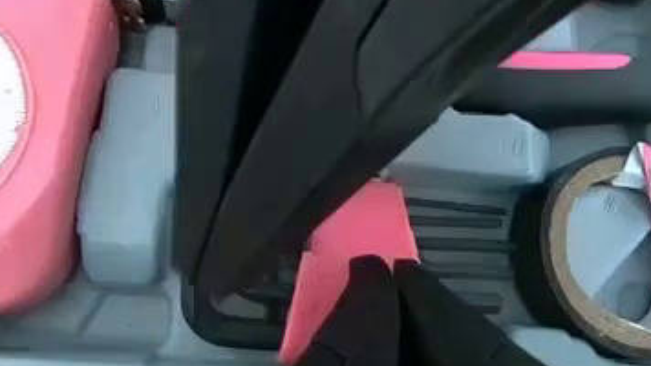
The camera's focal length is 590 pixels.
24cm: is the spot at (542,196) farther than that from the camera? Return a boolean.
false
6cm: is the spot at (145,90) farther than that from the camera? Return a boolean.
true
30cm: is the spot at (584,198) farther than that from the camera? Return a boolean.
false
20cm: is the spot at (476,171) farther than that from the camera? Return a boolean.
false
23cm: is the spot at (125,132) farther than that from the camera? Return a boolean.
false
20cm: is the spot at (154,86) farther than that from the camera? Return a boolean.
false
